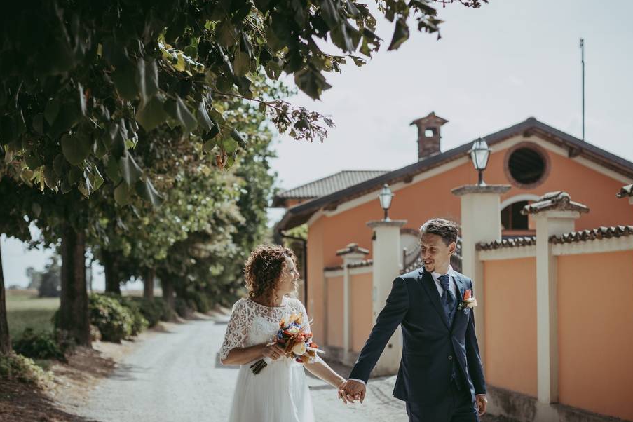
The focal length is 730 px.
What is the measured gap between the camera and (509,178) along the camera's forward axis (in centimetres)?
2162

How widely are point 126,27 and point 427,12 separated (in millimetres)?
1396

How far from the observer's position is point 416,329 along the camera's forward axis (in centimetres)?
474

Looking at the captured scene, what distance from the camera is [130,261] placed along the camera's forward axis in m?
36.4

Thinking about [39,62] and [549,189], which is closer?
[39,62]

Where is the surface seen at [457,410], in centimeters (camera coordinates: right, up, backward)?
(89, -126, -462)

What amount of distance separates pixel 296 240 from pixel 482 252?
18144 millimetres

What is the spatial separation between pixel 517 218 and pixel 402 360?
707 inches

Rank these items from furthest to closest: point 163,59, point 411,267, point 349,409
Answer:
point 411,267
point 349,409
point 163,59

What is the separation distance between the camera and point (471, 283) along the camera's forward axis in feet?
16.8

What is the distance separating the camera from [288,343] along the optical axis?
4.61 metres

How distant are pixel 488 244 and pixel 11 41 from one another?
329 inches

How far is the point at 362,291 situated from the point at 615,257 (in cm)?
961

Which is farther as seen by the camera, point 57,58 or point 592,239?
point 592,239

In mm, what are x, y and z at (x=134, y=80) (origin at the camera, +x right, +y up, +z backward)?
(-720, 514, -2879)

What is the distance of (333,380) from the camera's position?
4.96 metres

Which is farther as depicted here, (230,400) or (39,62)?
(230,400)

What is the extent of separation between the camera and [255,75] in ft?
15.9

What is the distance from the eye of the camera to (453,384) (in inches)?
183

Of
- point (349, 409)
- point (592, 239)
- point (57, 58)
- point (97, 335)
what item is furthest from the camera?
point (97, 335)

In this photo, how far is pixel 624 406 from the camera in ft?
24.0

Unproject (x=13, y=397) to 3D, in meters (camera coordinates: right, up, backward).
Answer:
(-4.12, -2.54, -9.91)

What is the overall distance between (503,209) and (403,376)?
58.3 feet
